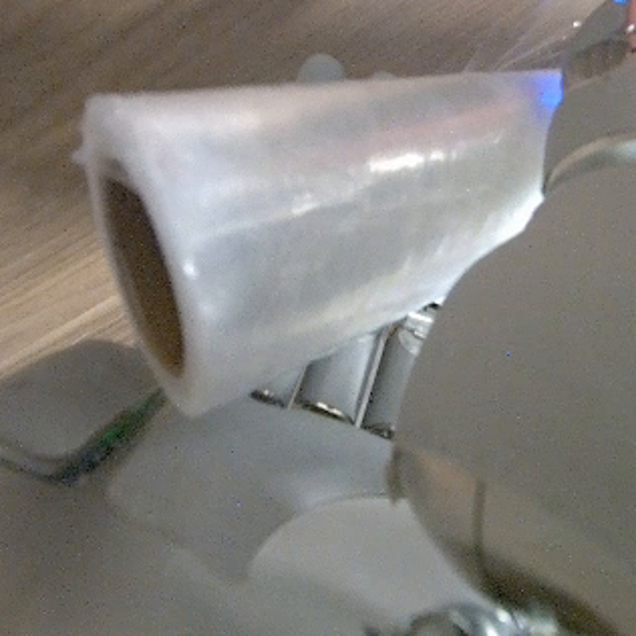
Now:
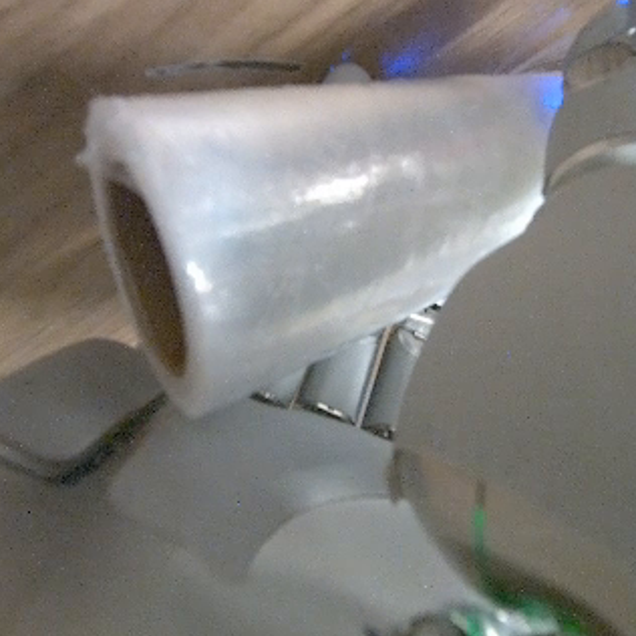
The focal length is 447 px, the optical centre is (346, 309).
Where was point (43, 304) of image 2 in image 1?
[42, 181]
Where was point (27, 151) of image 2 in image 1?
[41, 28]
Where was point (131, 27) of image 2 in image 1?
out of view
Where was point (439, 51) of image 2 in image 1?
out of view
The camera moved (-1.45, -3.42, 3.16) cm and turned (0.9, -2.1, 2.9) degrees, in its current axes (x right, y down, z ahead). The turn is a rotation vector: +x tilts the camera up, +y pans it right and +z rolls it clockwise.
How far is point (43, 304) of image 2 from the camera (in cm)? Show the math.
Same point in image 1: (42, 181)
Lens distortion: small, but non-square pixels can throw off triangulation
Depth by eye ≈ 13.8 cm
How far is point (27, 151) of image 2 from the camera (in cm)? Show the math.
Same point in image 1: (41, 28)
Lens distortion: small, but non-square pixels can throw off triangulation
Depth by eye ≈ 9.6 cm
